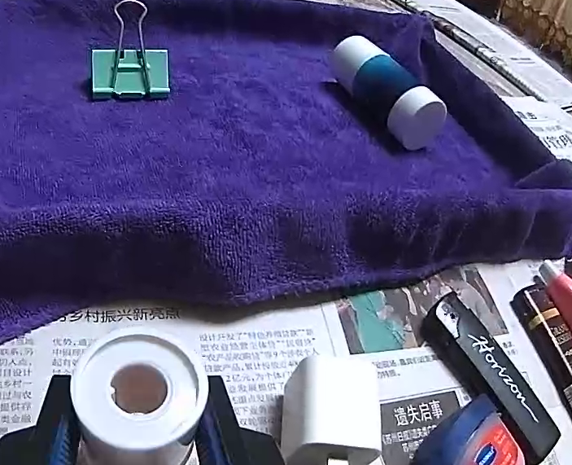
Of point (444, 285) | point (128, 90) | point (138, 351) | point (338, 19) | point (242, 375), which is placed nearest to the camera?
point (138, 351)

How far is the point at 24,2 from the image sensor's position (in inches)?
9.99

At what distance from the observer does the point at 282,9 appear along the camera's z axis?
0.332 m

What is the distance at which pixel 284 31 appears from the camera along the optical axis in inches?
13.42

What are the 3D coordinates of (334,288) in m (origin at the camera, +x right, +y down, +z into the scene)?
(0.020, 0.022, 0.199)

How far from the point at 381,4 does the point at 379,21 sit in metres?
0.191

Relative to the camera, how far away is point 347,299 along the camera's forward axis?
0.197 m

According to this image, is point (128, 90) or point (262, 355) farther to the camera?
point (128, 90)

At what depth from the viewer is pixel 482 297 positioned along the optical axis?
0.739ft

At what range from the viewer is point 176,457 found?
98 mm

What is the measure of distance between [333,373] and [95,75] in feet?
0.630

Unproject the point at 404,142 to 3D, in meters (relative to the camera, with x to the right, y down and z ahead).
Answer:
(0.070, -0.051, 0.280)

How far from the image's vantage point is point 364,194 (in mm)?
187

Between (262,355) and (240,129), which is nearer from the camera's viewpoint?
(262,355)

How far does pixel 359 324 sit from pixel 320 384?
0.056m

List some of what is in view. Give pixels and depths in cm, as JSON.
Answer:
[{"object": "green binder clip", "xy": [128, 74], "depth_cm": 24.6}, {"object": "white tape roll", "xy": [138, 390], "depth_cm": 10.0}, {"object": "black lighter", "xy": [496, 382], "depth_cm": 18.0}, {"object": "small jar", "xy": [473, 456], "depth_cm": 14.5}, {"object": "white charger", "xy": [331, 414], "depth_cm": 13.2}, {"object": "blue-and-white bottle", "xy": [388, 94], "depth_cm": 27.7}]

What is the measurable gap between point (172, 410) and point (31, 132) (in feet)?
0.569

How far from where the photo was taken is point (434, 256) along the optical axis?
0.215 m
